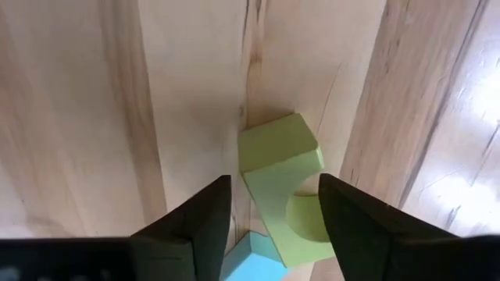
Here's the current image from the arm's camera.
Suppose a sound pulse were emitted from the camera. Which would it hit later, the blue block near <254, 257> or the green block near <281, 187>? the blue block
If a portrait-mode effect kept the foreground crisp and blurred the background, which of the green block near <281, 187> or the blue block near <254, 257> would end up blurrier? the blue block
